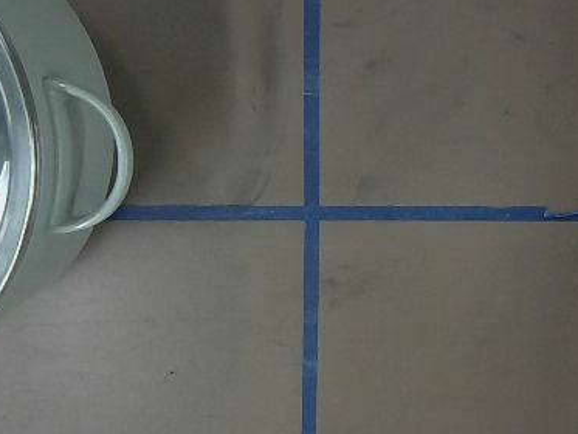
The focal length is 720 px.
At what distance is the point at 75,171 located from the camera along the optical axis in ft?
1.19

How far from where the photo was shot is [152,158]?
46.2 cm

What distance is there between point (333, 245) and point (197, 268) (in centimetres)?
9.0

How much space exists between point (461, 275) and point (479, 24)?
0.533ft

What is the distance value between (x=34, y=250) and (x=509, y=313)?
29.6cm

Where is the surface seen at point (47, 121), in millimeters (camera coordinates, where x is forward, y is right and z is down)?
(335, -109, -43)

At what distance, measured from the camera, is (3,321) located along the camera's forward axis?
0.49m

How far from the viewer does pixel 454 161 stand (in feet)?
1.48

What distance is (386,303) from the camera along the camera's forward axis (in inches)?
18.67

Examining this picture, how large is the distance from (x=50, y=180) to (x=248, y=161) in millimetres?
145

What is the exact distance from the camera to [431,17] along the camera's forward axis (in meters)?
0.43

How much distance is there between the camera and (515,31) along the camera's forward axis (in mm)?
432

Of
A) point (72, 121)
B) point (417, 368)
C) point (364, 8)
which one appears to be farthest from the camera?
point (417, 368)

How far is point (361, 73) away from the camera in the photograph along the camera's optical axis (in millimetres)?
443

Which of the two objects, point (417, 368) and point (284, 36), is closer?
point (284, 36)

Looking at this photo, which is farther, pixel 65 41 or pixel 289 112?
pixel 289 112

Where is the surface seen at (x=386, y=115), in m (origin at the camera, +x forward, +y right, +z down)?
(0.448, 0.062, -0.064)

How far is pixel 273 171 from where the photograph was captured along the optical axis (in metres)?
0.46

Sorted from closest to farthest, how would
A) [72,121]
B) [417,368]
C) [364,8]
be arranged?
1. [72,121]
2. [364,8]
3. [417,368]

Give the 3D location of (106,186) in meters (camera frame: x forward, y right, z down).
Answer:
(0.409, -0.101, -0.017)

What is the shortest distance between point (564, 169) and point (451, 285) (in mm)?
106

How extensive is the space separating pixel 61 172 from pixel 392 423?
28.1 centimetres

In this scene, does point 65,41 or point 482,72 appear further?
point 482,72
